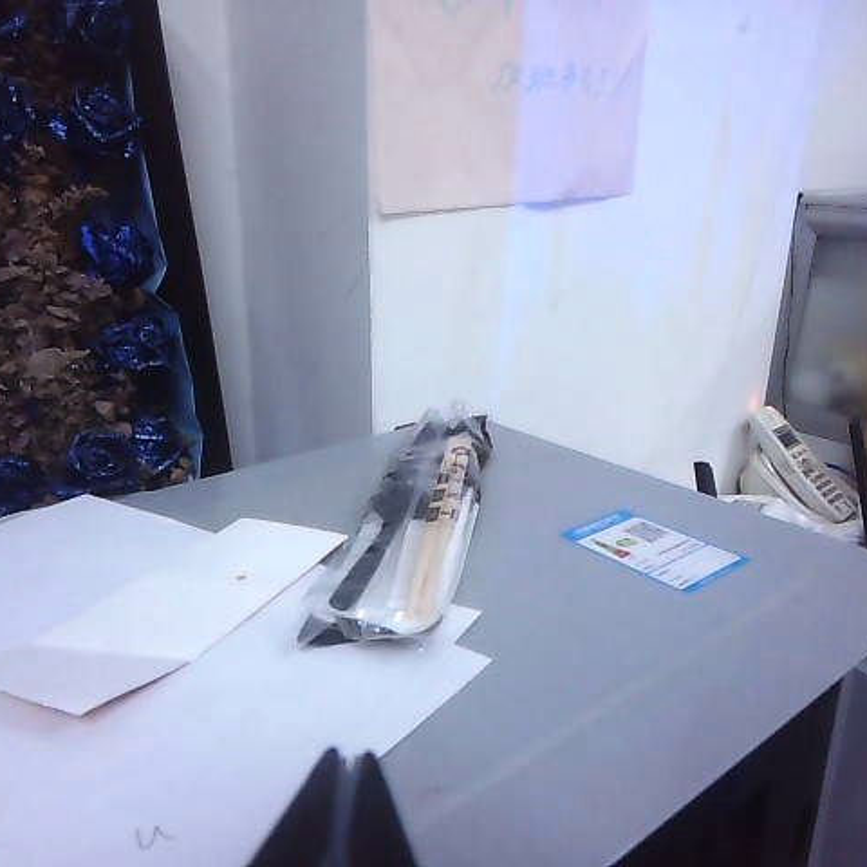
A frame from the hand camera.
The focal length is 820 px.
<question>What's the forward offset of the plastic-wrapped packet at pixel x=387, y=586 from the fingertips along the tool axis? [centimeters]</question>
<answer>16.8 cm.</answer>
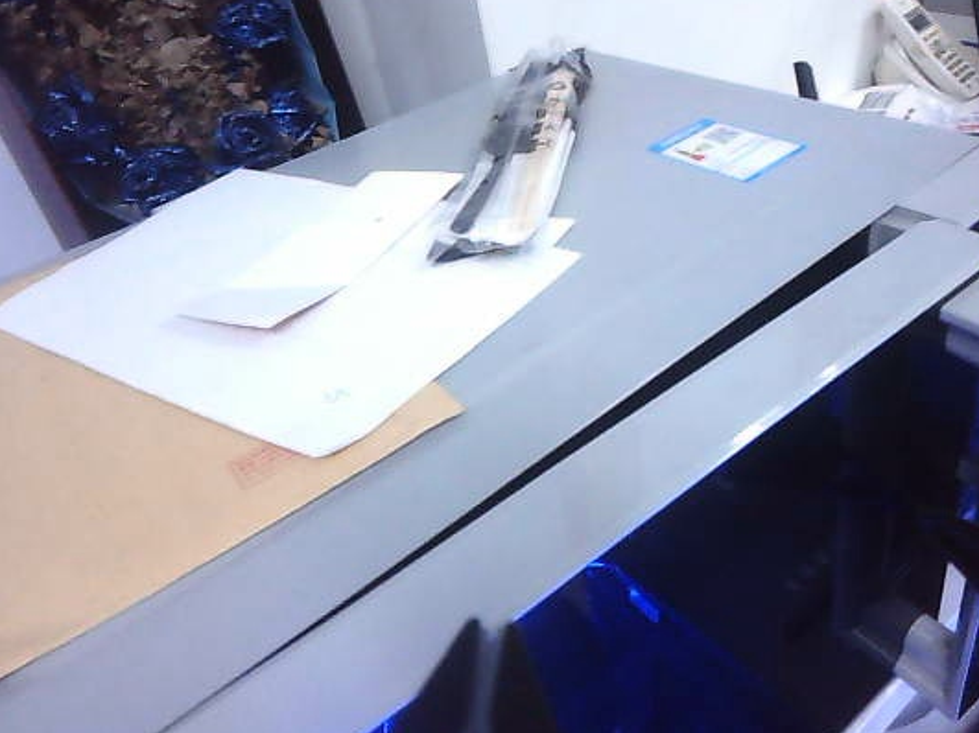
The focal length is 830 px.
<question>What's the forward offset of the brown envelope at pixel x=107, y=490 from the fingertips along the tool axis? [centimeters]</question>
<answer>13.2 cm.</answer>
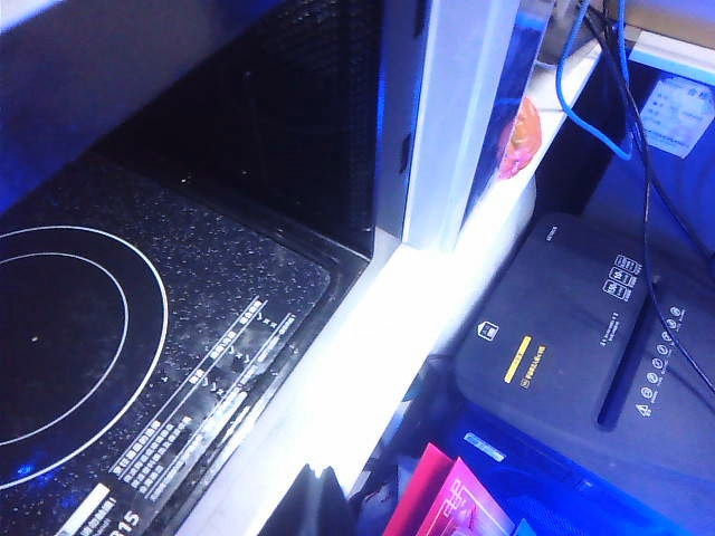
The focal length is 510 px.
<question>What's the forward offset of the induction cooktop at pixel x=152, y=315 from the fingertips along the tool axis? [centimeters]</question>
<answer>16.3 cm.</answer>
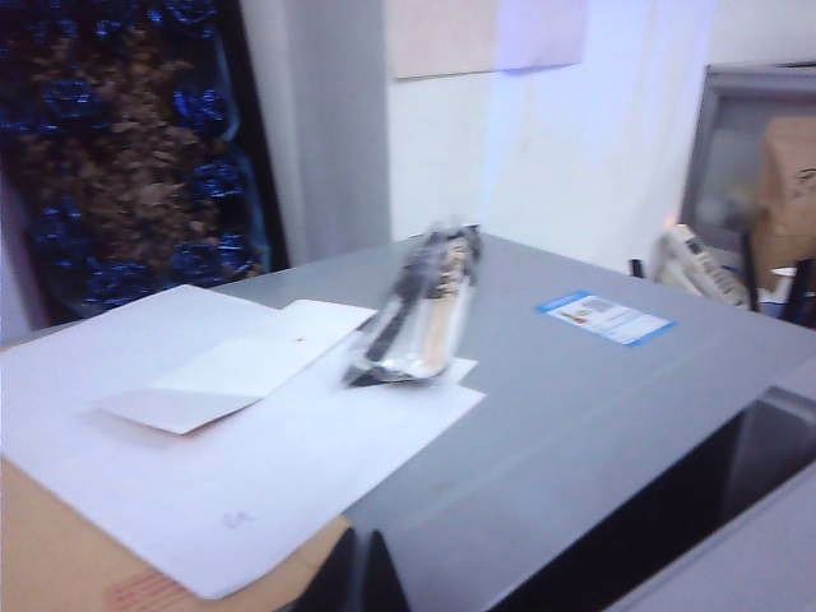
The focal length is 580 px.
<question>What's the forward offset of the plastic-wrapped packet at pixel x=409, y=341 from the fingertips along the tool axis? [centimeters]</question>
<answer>17.8 cm.</answer>
